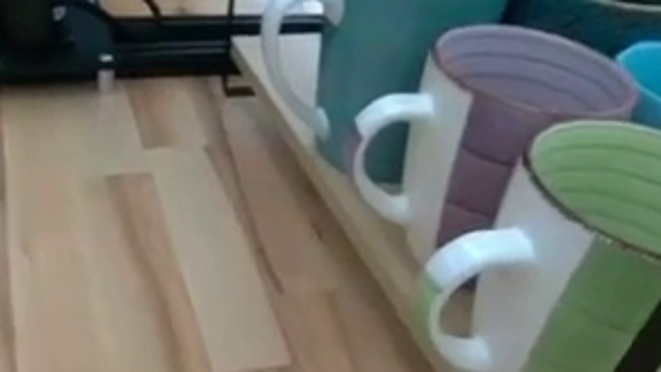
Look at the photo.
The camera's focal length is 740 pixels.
Input: How far away from the viewer does the spot at [7, 21] sit? Give it in millimetres. Reply in plain English.
Output: Maybe 528 millimeters.
Input: Need to know how much deeper the spot at [459, 83] is than the spot at [632, 354]. Give it in millimetres. Reply in plain English.
Output: Around 85 millimeters deeper.
Input: How much further from the lens than the spot at [566, 151] is the spot at [51, 229]? Give it in millimetres. Reply in plain English.
Output: Approximately 129 millimeters.
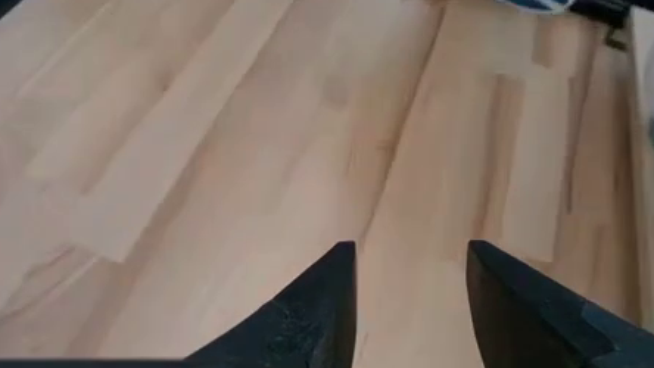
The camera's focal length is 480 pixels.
Input: How far away from the viewer does the spot at [268, 81] sit? Give it in millimetres. Reply in plain English.
Output: Maybe 400 millimeters.
Input: Need to know how much deeper the spot at [402, 52] is than the spot at [503, 280]. Give it in millimetres. Reply in plain English.
Output: Around 351 millimeters deeper.
Input: How much further from the lens than the spot at [176, 305] is the spot at [542, 192]? Give it in millimetres. Reply in plain English.
Output: Approximately 65 millimeters.
